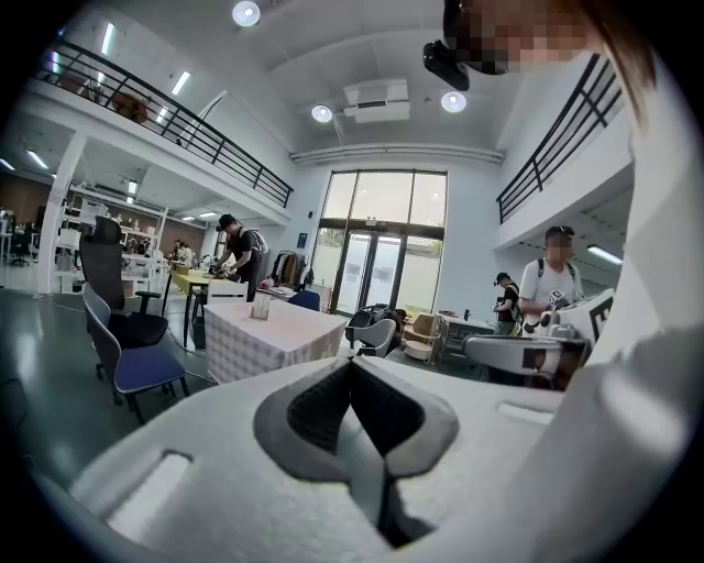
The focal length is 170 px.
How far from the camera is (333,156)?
14.777 ft

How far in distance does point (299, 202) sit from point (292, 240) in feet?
4.275

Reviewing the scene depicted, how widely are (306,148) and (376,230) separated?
3987 mm

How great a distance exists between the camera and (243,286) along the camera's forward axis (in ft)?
4.449

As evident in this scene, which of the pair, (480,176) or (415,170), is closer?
(480,176)

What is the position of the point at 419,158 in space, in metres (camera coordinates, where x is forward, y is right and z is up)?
(3.916, 1.949, 3.360)

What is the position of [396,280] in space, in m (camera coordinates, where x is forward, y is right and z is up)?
(4.182, 1.180, -0.088)

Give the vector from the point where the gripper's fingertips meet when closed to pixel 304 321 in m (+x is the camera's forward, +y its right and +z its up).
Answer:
(0.915, -0.306, -0.230)

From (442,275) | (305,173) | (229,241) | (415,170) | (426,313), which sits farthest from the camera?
(305,173)

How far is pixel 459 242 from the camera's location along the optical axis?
3535 millimetres

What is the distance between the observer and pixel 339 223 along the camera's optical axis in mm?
4773

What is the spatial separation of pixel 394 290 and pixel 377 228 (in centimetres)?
175.3

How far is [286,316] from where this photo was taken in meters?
1.059

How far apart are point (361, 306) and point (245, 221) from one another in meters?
5.542

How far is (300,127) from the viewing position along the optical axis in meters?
4.399

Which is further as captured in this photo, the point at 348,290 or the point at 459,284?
the point at 348,290

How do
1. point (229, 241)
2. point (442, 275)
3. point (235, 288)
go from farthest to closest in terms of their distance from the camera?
point (442, 275), point (229, 241), point (235, 288)

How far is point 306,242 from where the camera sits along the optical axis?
4822 mm

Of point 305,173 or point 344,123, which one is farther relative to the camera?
point 305,173

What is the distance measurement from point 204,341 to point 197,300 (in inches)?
31.09

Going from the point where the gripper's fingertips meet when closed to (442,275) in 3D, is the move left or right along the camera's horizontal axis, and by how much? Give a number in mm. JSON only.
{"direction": "right", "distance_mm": 2156}

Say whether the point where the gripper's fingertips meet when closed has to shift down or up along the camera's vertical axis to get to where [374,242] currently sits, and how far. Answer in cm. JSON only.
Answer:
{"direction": "up", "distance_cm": 101.4}

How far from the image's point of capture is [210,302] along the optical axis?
107.2cm

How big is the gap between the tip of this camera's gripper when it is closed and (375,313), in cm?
215.7

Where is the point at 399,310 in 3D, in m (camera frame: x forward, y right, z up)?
(2.570, 0.787, -0.531)

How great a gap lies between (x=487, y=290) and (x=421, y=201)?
284.2 centimetres

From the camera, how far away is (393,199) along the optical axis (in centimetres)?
439.8
